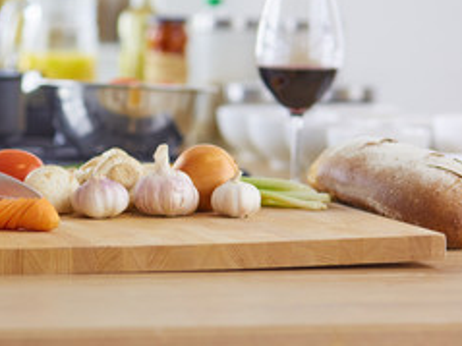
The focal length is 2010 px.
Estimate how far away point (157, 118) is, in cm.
271.7
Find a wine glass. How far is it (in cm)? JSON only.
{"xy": [298, 55], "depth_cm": 231.9}
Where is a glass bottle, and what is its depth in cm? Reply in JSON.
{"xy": [136, 18], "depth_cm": 347.0}
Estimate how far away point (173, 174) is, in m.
2.08
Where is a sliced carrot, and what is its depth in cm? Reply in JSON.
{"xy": [14, 215], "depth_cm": 194.7}
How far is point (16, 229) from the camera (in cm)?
195.4
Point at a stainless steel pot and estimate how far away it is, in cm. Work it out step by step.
Location: (126, 115)
Edge pixels: (53, 113), (202, 118)
Size in pixels = √((202 − 53)² + (118 − 113)²) = 149 px
Actual size ≈ 20.1 cm
Distance from the camera = focal length × actual size / size in pixels = 2010 × 20.1 / 149 = 271.1 cm
